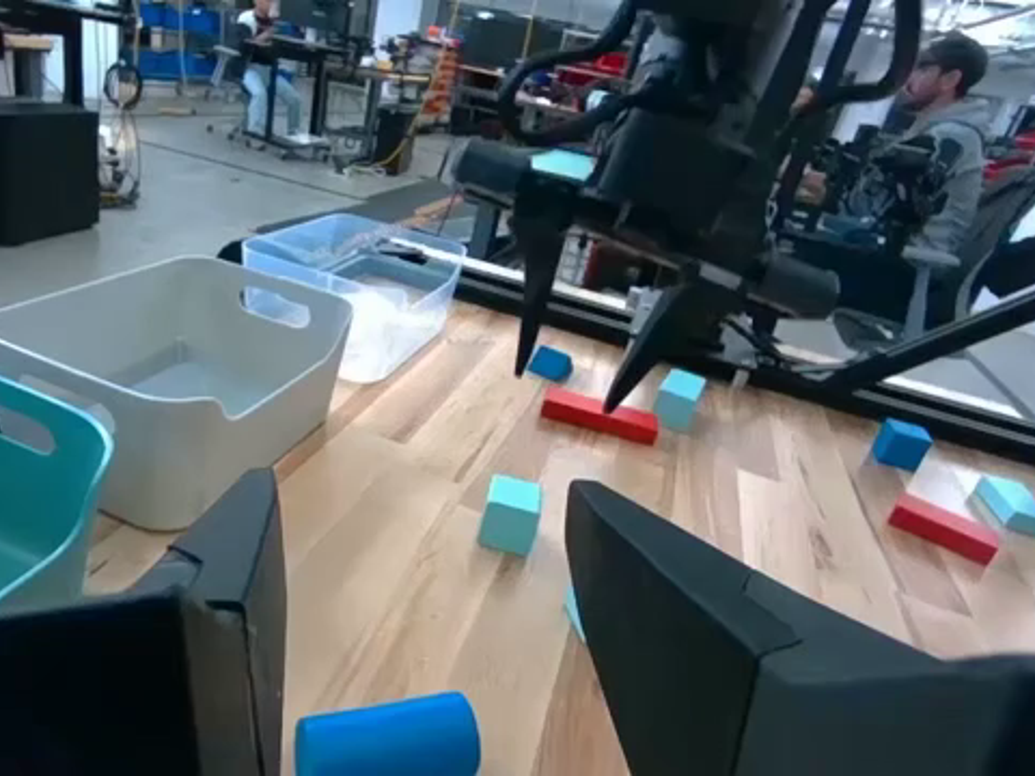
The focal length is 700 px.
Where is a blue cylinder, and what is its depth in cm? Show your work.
Position in the image: (408, 736)
Edge pixels: (296, 733), (477, 733)
Size in the image = 477 - 296 = 181 px
True size ≈ 6.3 cm
Depth = focal length · true size / size in the image = 700 · 6.3 / 181 = 24.4 cm
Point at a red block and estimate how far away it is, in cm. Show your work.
Position in the image: (568, 408)
Edge pixels: (545, 400), (655, 430)
Size in the image = √((655 - 545)² + (430 - 400)²) = 114 px
True size ≈ 8.5 cm
Depth = focal length · true size / size in the image = 700 · 8.5 / 114 = 52.2 cm
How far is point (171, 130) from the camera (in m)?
5.122
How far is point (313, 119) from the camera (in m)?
4.612
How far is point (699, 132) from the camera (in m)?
0.296
